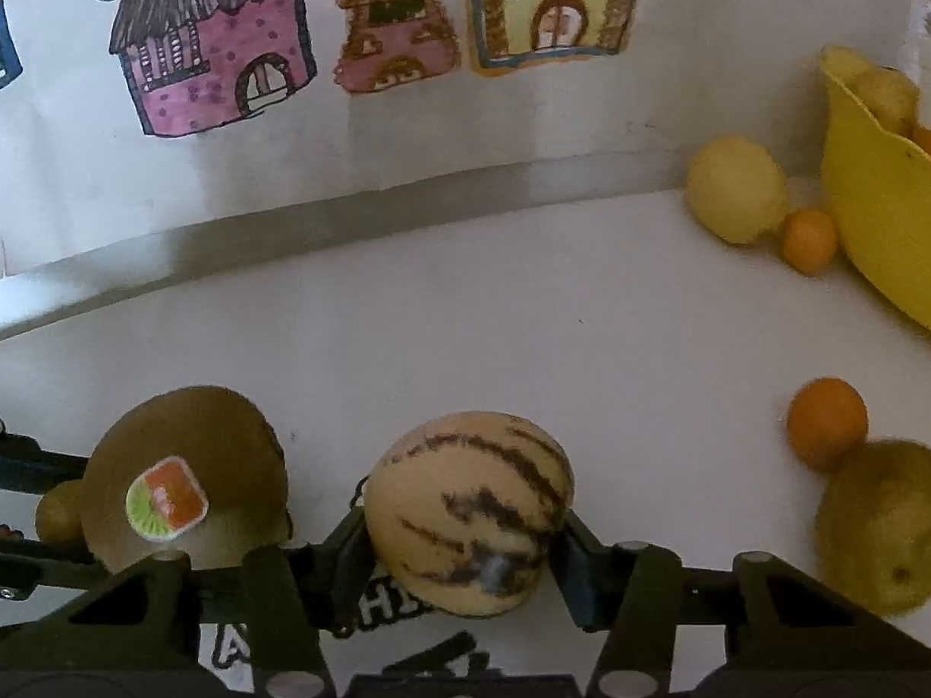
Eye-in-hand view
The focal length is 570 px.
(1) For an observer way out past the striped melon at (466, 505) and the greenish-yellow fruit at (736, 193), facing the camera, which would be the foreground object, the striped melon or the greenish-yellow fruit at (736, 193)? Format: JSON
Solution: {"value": "the greenish-yellow fruit"}
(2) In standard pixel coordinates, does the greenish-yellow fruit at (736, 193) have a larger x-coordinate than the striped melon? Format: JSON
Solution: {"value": "yes"}
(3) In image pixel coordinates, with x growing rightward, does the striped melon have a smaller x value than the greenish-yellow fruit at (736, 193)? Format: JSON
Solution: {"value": "yes"}
